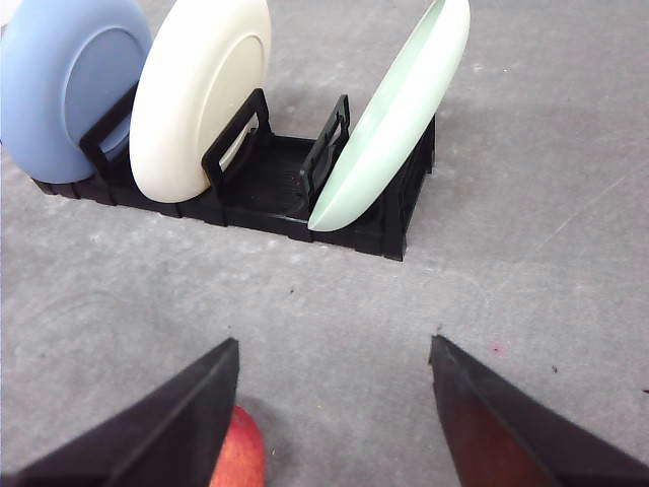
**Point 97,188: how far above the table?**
It's 0.7 in up.

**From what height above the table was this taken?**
It's 11.7 in up.

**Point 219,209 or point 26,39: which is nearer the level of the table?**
Point 219,209 is lower.

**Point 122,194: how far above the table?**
Its height is 0.6 in.

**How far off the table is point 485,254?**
It's 0.0 in up.

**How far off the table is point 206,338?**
Its height is 0.0 in.

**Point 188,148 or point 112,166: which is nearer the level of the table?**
Point 112,166 is lower.

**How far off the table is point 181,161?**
Its height is 3.6 in.

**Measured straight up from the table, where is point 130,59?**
Its height is 4.1 in.

